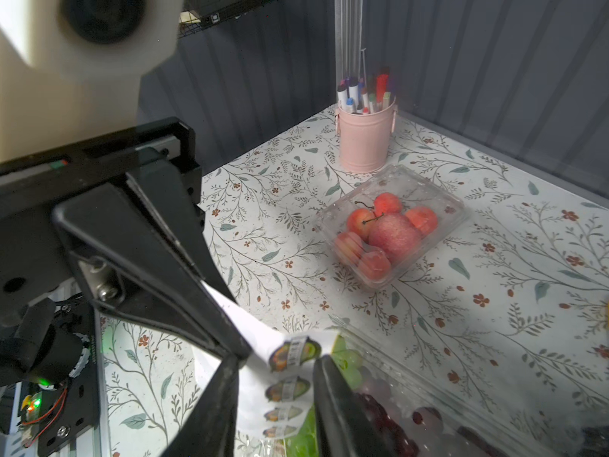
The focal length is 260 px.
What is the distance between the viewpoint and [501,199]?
1.444 ft

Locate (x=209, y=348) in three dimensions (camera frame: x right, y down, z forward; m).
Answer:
(-0.038, 0.045, 0.100)

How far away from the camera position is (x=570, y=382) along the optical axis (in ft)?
0.959

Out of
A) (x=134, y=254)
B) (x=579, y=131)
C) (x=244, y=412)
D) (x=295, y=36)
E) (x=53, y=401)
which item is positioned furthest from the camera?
(x=295, y=36)

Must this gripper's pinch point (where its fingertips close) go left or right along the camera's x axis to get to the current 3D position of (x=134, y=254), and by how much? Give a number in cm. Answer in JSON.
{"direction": "left", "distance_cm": 4.8}

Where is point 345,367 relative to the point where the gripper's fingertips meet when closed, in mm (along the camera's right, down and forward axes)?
(48, 82, 172)

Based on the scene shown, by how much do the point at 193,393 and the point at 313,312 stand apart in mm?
178

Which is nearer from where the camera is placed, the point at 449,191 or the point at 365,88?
the point at 365,88

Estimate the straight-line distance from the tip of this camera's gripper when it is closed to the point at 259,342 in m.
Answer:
0.017

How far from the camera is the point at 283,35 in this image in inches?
22.73

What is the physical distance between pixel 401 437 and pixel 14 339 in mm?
407

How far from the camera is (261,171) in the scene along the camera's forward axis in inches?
21.85

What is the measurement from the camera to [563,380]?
29.3 cm

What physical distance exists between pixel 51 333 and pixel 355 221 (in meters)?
0.436

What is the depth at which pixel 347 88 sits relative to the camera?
0.435 m

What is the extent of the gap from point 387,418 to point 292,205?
32.9cm

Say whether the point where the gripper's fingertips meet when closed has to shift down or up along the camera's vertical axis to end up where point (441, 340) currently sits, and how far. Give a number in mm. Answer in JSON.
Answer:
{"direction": "down", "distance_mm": 75}

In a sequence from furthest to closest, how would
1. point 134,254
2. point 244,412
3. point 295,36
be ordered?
point 295,36 → point 244,412 → point 134,254

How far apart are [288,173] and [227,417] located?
0.500m

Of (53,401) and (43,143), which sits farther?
(53,401)

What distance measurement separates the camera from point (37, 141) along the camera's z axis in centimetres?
8.0

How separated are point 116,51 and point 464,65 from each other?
61.5 centimetres

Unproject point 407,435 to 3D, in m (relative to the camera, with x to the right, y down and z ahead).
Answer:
(0.085, 0.163, 0.229)

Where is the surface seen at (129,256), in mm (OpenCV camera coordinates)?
(-58, 9, 79)

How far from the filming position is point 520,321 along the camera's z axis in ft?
1.082

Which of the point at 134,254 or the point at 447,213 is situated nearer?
the point at 134,254

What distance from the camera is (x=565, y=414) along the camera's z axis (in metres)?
0.277
